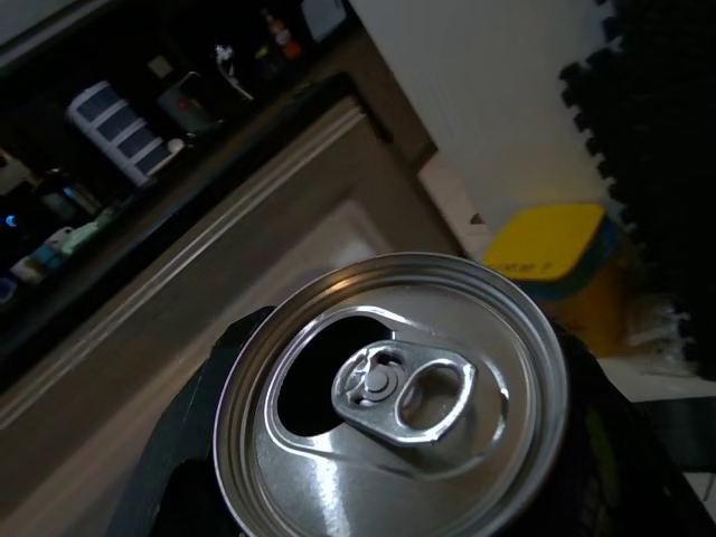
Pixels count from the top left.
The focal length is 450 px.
Comparing the spot at <195, 389> and the spot at <474, 17>, the more distant object is the spot at <474, 17>.
From the viewpoint of this photo, the spot at <226, 487> is 6 cm away.
The depth of the spot at <172, 431> is 7 cm.
The estimated depth of the spot at <376, 281> from the camera is 8 cm.
Relative to the camera, the spot at <239, 335> sits at a depth of 8 cm.
